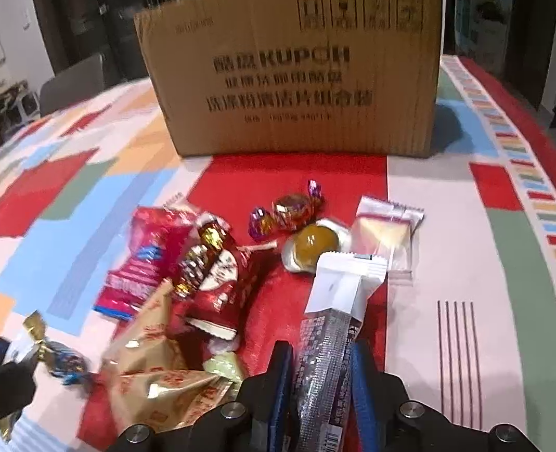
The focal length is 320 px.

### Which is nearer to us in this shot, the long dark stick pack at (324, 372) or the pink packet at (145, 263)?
The long dark stick pack

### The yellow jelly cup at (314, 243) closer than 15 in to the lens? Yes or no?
Yes

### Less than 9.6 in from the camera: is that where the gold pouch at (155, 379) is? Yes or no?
Yes

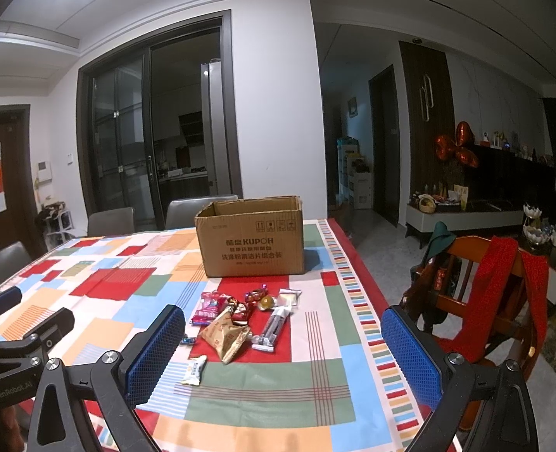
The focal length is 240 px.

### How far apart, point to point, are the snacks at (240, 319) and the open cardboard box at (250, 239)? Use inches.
7.2 in

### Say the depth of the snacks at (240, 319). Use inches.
15.0 in

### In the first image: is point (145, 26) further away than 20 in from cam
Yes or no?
No

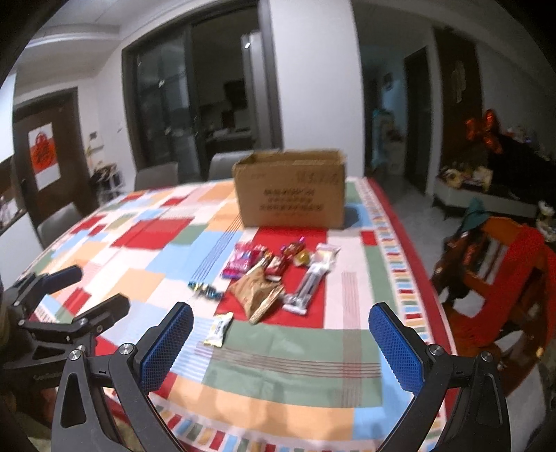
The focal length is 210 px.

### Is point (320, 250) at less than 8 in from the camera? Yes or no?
No

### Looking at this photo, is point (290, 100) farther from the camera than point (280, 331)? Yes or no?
Yes

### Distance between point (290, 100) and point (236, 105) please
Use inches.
107.8 in

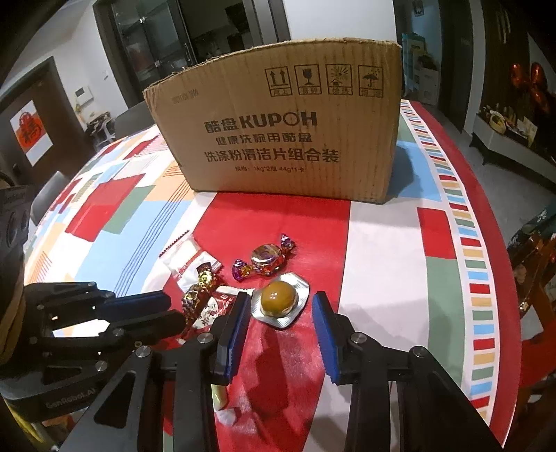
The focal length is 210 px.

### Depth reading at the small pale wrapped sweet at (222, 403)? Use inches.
4.3 in

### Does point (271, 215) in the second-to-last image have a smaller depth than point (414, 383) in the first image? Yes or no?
No

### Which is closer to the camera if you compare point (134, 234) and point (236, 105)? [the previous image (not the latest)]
Point (134, 234)

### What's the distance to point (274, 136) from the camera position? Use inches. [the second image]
61.7 in

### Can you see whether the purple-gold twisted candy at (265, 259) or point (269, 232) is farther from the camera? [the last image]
Point (269, 232)

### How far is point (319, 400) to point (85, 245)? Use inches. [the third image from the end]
46.9 in

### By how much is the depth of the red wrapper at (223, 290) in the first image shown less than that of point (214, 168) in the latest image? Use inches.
2.3 in

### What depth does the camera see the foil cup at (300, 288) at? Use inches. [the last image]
6.1 in

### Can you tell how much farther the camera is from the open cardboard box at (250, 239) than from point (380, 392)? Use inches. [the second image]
11.3 in

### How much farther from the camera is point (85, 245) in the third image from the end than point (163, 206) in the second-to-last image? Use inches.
5.8 in

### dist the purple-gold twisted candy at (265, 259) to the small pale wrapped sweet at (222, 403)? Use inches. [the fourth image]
4.5 in

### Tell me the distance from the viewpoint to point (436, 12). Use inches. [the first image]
6.2 in

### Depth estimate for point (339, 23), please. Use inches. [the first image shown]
7.2 in

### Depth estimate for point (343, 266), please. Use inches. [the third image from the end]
21.8 in

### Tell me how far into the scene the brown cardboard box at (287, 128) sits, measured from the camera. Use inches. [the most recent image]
6.2 in

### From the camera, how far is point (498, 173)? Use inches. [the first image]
8.7 in

